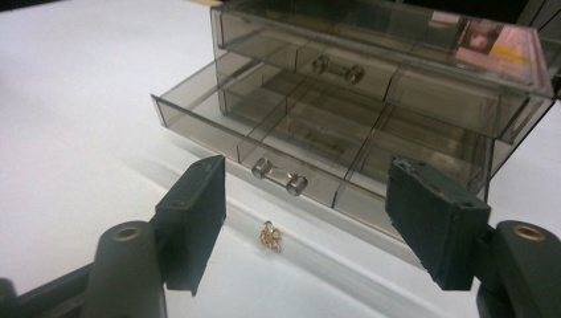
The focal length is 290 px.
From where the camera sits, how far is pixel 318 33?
20.1 centimetres

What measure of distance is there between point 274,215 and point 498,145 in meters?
0.151

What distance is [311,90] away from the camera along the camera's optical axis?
23.1 centimetres

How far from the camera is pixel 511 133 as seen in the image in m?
0.167

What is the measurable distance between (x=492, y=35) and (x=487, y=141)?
11.5 cm

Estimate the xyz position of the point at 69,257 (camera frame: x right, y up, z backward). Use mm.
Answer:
(-133, -62, -180)

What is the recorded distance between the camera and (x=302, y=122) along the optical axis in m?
0.244

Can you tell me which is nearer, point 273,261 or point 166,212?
point 166,212

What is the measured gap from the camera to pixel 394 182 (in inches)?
3.55

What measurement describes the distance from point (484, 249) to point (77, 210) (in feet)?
0.785

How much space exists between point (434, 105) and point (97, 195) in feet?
0.810

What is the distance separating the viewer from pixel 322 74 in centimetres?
20.8

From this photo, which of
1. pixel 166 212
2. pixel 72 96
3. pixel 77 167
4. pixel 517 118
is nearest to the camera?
pixel 166 212

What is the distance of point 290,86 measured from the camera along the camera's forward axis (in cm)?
23.9

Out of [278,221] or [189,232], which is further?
[278,221]

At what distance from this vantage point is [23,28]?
17.39 inches

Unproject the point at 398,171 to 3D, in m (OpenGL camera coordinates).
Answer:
(0.036, -0.004, -0.087)
